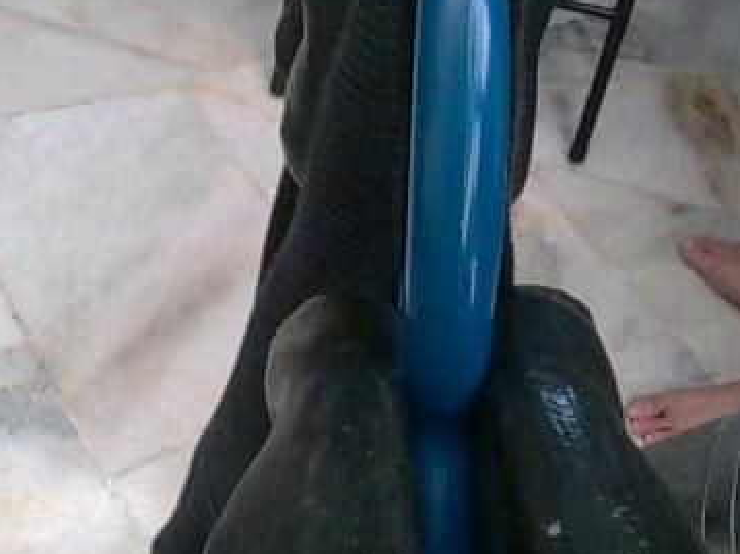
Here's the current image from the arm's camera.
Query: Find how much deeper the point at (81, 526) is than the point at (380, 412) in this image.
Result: Approximately 713 millimeters.
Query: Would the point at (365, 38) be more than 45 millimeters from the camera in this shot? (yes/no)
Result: Yes.
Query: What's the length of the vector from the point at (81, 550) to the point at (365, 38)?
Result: Approximately 784 millimeters.
